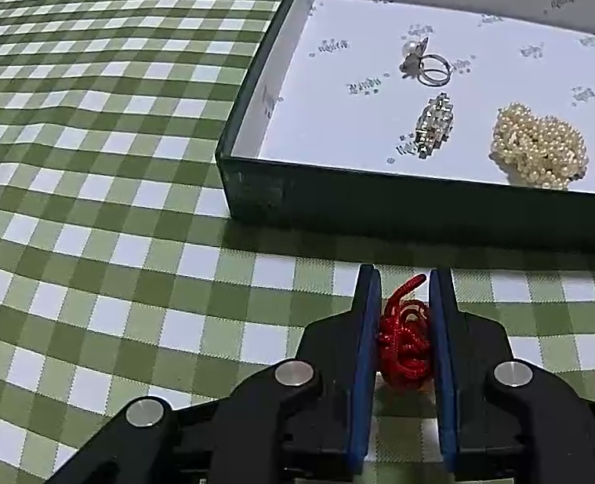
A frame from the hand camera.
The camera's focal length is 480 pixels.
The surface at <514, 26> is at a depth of 280 millimeters.
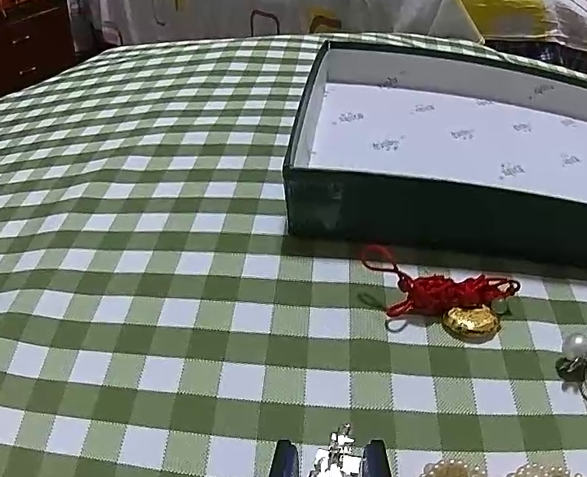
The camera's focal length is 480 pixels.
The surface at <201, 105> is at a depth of 343 millimeters.
